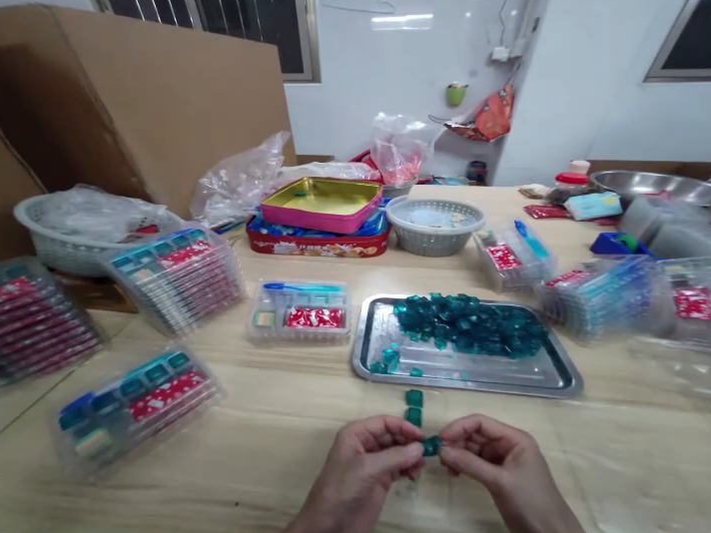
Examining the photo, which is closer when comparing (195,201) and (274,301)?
(274,301)

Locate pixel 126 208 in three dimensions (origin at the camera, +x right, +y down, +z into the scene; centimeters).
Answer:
(-39.1, -13.2, 52.4)

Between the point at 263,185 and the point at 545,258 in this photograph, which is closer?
the point at 545,258

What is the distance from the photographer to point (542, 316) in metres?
0.557

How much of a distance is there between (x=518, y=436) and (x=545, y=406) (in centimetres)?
16.8

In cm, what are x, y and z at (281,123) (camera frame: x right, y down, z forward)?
(-26.8, -68.0, 104.5)

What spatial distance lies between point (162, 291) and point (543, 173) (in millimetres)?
2149

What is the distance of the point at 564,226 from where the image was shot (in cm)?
87.3

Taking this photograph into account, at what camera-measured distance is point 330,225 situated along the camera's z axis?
0.666m

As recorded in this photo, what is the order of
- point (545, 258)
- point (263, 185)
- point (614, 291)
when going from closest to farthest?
1. point (614, 291)
2. point (545, 258)
3. point (263, 185)

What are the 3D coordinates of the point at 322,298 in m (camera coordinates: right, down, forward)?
(-0.051, 0.065, 0.506)

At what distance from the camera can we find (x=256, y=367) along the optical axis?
486mm

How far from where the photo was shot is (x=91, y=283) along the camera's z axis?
59.7 centimetres

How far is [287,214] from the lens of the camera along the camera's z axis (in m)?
0.702

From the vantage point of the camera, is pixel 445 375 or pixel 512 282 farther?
pixel 512 282

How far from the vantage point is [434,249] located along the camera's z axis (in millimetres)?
715

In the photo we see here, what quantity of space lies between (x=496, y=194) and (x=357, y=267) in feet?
2.404

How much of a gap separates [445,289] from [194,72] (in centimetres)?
127.0

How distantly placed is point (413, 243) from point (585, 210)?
575 millimetres

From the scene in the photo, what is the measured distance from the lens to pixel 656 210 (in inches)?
29.10

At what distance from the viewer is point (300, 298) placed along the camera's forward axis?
504 mm

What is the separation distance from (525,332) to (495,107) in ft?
5.409

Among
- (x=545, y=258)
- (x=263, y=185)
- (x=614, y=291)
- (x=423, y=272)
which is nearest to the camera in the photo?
(x=614, y=291)
